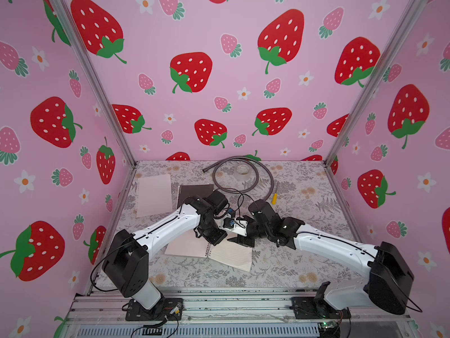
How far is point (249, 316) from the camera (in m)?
0.744
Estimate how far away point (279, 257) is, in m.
0.882
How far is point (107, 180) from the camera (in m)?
1.014
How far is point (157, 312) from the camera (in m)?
0.671
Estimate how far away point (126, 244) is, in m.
0.484
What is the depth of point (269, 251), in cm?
90.0
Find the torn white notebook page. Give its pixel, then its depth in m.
(154, 193), 1.096 m
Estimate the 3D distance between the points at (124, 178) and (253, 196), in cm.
75.6
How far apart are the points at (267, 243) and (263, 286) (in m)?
0.183
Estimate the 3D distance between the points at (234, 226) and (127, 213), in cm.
61.2
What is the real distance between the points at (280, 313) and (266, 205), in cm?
43.4
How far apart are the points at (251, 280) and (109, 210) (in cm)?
75.4
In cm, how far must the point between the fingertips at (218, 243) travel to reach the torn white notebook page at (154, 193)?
48.4
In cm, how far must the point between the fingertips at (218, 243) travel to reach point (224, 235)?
10.8
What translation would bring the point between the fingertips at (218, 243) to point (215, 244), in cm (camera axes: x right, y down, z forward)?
-1.3, -2.7, -10.5
